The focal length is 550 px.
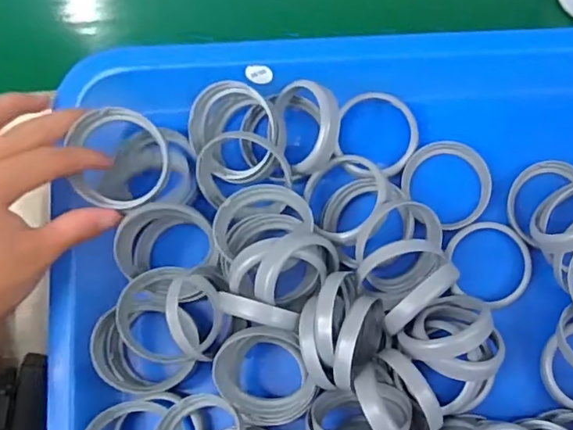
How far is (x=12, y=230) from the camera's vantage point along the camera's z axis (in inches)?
13.56

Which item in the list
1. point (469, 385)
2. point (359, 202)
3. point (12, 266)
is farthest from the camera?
point (359, 202)

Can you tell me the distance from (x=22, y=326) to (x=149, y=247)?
104 mm

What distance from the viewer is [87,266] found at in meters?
0.383

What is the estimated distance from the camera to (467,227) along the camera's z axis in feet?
1.147

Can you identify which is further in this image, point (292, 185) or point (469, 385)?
point (292, 185)

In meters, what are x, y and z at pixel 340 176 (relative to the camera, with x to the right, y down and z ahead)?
(0.040, -0.025, 0.388)

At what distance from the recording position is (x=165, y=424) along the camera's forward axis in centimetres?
34.9

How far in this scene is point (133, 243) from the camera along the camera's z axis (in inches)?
15.42

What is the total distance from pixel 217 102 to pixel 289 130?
49 mm

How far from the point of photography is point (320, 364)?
30.8cm

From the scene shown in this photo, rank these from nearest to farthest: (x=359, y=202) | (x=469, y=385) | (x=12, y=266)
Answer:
1. (x=469, y=385)
2. (x=12, y=266)
3. (x=359, y=202)

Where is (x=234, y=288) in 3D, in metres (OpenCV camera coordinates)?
(-0.028, 0.045, 0.340)

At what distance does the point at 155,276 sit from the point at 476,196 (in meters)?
0.214

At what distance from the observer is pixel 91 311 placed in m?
0.380

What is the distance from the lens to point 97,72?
1.322 ft

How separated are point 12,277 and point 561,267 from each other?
0.317 m

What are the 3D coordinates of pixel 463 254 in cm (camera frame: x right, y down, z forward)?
(11.8, 2.6, 35.1)

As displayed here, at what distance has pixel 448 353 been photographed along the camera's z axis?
30.2cm

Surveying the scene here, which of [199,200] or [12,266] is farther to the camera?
[199,200]

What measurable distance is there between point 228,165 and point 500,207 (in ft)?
0.620
